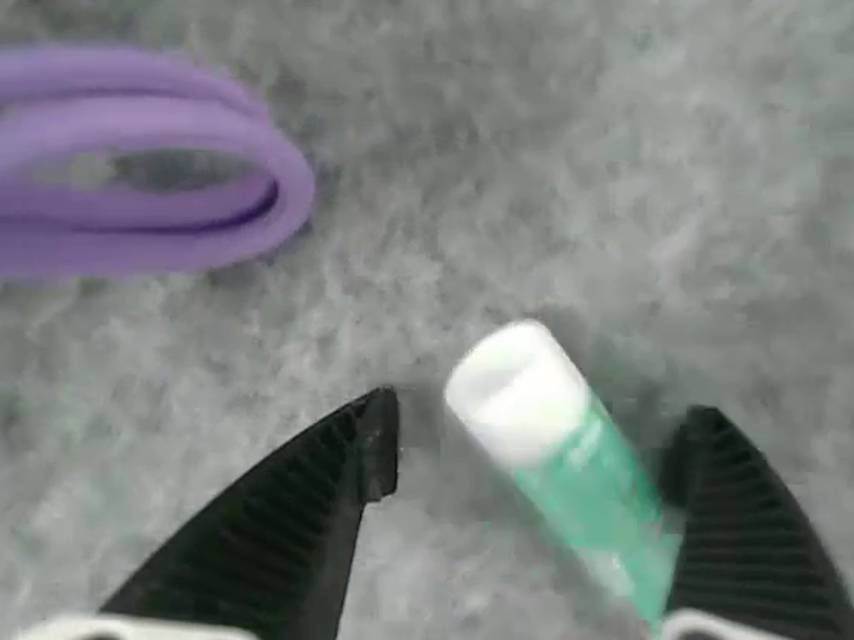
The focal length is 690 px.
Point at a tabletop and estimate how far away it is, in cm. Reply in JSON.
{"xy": [748, 133], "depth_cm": 11.0}
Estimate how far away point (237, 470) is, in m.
0.125
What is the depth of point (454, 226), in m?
0.112
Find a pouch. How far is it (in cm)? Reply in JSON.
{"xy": [133, 250], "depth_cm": 10.0}
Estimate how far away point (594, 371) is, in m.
0.123
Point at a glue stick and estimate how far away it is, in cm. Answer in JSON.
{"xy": [563, 446], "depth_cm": 10.5}
